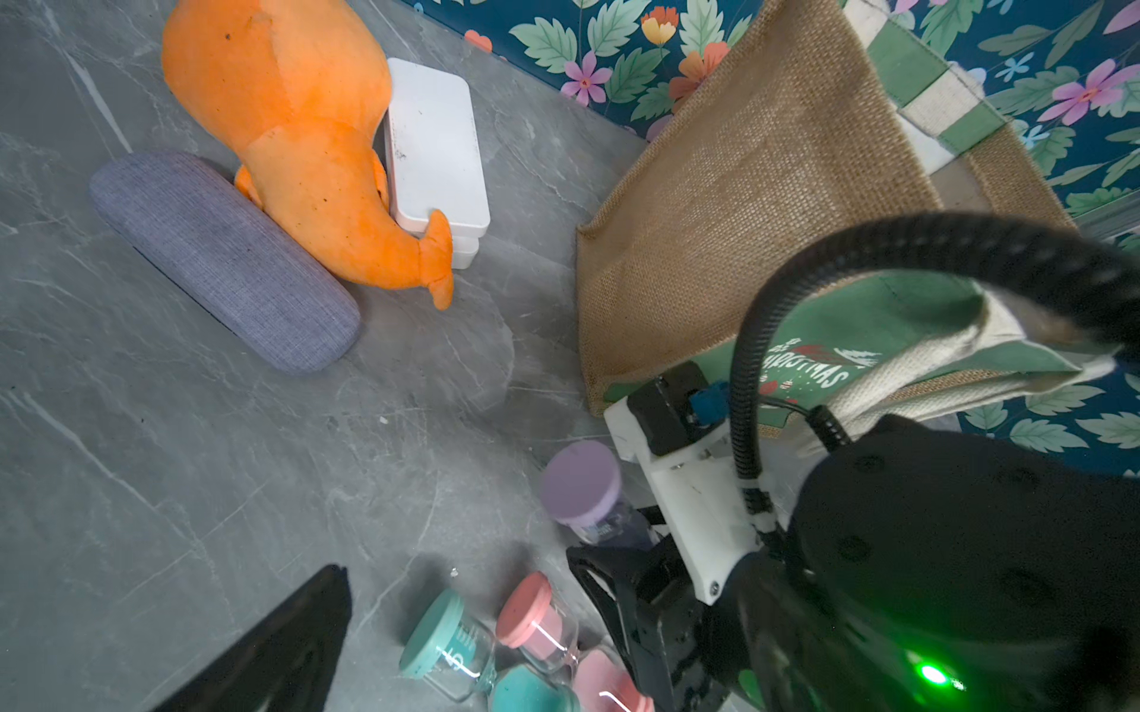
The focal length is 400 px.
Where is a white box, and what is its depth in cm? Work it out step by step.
Pixel: (429, 127)
Endpoints: (387, 167), (480, 158)
Size in the image = sqrt((480 - 387)^2 + (167 - 158)^2) = 93 px
Real size ≈ 6.9 cm
Distance = focal length * real size / size in the image = 400 * 6.9 / 93 = 29.7 cm
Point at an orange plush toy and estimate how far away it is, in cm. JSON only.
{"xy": [275, 70], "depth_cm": 22.6}
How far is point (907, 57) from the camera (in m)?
0.268
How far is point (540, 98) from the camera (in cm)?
44.7
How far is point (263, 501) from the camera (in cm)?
22.8
